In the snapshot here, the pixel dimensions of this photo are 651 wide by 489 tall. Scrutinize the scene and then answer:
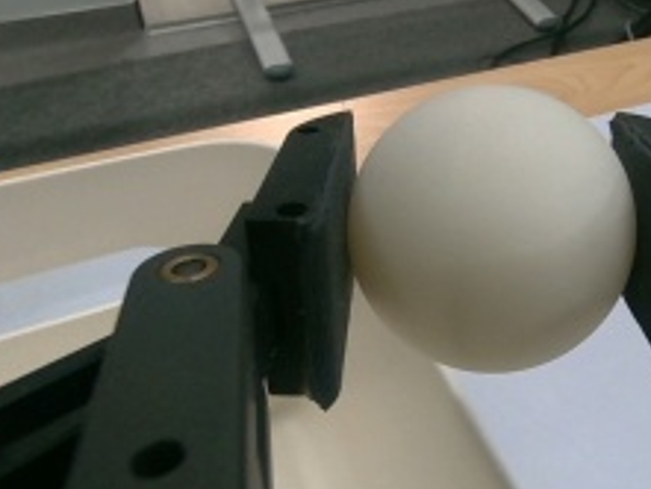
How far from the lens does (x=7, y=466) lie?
70 mm

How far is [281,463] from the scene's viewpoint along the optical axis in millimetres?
281

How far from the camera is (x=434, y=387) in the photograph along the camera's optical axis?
159 mm

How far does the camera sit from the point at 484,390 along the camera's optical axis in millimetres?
304

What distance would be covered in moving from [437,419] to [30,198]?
0.434 ft

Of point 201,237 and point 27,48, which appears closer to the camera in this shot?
point 201,237

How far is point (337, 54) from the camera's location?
1732 millimetres

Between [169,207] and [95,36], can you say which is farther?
[95,36]

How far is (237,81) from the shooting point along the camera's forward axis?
64.89 inches

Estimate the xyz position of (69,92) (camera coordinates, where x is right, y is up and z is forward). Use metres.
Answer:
(-0.590, 0.359, 1.617)

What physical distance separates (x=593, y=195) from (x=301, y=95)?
156.9cm

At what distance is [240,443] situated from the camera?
0.056 m

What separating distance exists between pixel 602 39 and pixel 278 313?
197.9cm

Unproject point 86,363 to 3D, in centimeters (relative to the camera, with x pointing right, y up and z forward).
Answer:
(-2.7, -1.4, 8.1)

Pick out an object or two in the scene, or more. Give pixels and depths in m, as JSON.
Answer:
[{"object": "smooth cream ball", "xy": [490, 222], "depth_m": 0.087}]

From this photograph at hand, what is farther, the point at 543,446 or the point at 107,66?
the point at 107,66

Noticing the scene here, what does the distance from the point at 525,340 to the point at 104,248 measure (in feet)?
0.539

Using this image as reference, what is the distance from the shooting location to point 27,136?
152.2 cm
